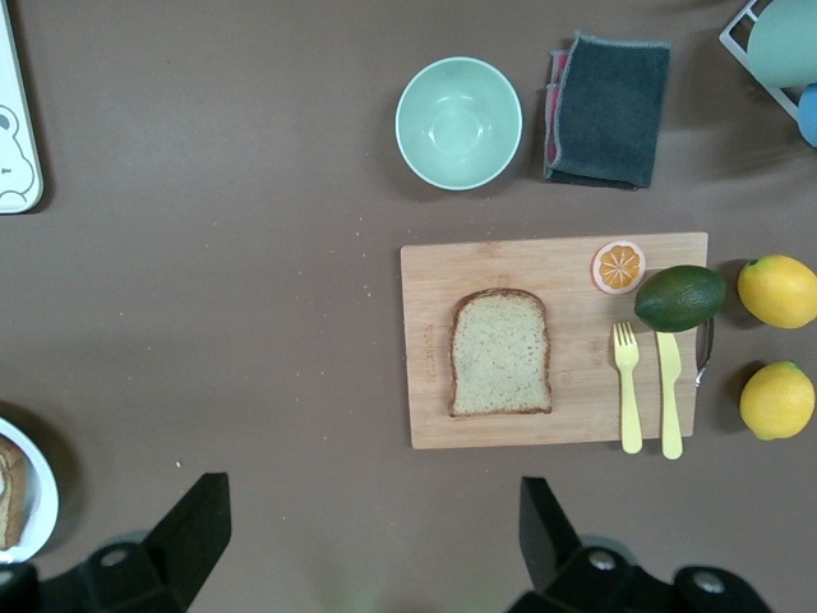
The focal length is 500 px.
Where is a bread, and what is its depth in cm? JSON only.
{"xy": [501, 348], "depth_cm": 55.1}
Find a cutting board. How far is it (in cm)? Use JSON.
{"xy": [552, 267], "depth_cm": 53.2}
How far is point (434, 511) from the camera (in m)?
0.61
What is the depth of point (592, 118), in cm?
49.3
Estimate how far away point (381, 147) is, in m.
0.52
